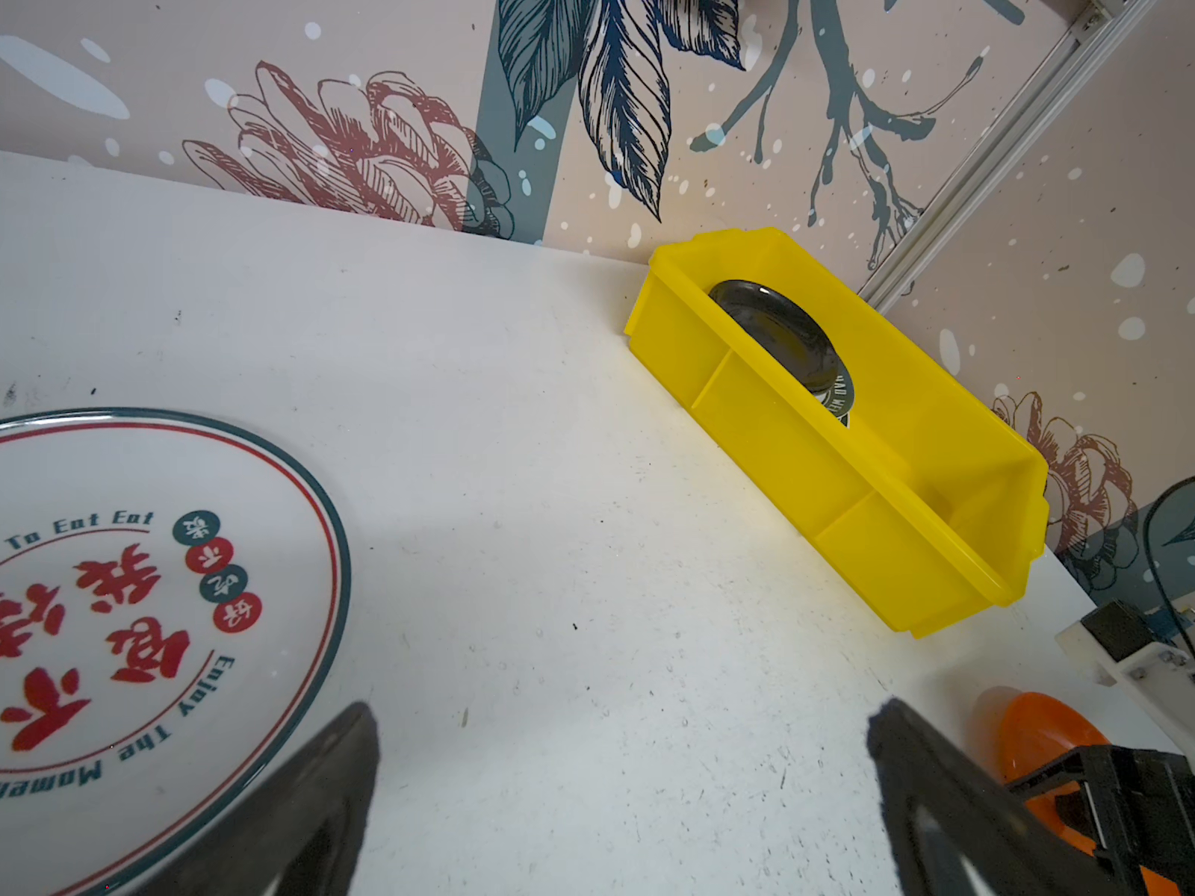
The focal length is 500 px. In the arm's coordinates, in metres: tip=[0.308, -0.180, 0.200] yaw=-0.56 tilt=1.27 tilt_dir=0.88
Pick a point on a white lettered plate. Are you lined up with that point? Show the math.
White lettered plate: at (104, 621)
Going straight down, the gripper lands at: (449, 868)
Error right in the image ~ -0.164 m
Error up in the image ~ 0.073 m
Image right, in the arm's axes = (cos(yaw), sin(yaw)) = (cos(-0.56), sin(-0.56)) = (0.847, -0.531)
Image up, in the arm's axes = (-sin(yaw), cos(yaw)) = (0.531, 0.847)
Move = error right * image right + error up * image up = -0.164 * (0.847, -0.531) + 0.073 * (0.531, 0.847) = (-0.100, 0.149) m
Goal = tip + move = (0.308, -0.180) + (-0.100, 0.149) = (0.208, -0.031) m
Length of the move = sqrt((-0.100)**2 + 0.149**2) = 0.179 m
Lined up (within 0.02 m)? 0.179 >= 0.02, so no
